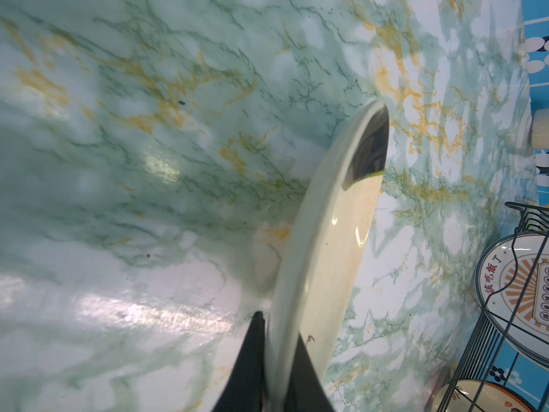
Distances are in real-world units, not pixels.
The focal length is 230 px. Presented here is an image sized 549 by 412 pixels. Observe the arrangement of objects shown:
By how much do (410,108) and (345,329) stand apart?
191 millimetres

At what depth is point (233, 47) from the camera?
0.102 m

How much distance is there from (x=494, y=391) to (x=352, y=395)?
36.6 centimetres

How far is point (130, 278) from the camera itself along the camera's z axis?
0.342 feet

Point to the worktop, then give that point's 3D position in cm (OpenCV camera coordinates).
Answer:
(106, 160), at (-6.6, -1.7, 8.7)

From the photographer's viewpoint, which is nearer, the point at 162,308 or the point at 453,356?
the point at 162,308

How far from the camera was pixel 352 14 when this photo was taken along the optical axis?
0.134 m

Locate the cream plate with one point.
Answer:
(323, 250)

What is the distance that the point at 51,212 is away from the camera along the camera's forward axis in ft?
0.271

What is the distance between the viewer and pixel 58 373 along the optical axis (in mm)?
98

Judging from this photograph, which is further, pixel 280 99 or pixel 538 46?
pixel 538 46

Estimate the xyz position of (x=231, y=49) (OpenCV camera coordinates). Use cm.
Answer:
(-2.0, -6.7, 10.2)

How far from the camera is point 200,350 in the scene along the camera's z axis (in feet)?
0.446

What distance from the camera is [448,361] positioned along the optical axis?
461 millimetres

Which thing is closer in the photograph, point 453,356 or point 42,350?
point 42,350

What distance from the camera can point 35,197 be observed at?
0.260ft

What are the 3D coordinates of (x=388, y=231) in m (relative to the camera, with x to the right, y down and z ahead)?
(0.107, 0.022, 0.221)

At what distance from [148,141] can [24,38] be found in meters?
0.044

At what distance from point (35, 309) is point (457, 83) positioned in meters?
0.339
